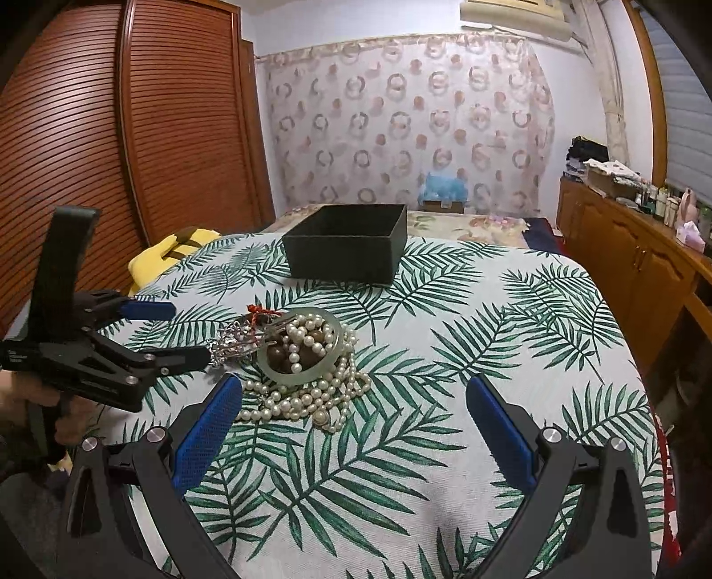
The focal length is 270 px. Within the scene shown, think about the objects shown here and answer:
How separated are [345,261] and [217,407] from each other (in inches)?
9.10

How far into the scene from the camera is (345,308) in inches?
10.76

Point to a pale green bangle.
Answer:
[302,374]

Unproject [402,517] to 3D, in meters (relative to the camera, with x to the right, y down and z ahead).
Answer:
(0.025, 0.115, 0.110)

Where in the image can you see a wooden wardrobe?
(111, 156)

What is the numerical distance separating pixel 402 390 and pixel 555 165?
7.586 ft

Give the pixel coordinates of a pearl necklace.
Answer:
(311,401)

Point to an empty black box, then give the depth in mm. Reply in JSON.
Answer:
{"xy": [346, 245], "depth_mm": 285}

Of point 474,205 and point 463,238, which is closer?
point 463,238

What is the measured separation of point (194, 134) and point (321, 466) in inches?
50.65

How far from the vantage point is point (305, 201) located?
2.331 meters

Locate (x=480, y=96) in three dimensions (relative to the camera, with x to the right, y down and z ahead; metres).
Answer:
(0.922, -1.498, 1.439)

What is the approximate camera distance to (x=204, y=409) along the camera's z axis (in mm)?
81

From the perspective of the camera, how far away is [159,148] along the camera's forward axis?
72.4cm

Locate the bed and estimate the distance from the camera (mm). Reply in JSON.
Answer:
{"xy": [467, 223], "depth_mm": 1243}

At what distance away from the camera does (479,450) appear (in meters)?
0.136

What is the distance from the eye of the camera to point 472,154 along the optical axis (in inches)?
67.98

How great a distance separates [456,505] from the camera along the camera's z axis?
11.1 cm

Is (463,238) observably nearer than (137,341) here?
No

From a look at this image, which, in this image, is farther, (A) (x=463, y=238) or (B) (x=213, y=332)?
(A) (x=463, y=238)

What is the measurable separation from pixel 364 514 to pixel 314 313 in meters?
0.155

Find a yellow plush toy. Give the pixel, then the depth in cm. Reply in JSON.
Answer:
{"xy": [173, 250], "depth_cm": 69.0}

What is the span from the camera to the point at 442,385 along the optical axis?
0.183 meters
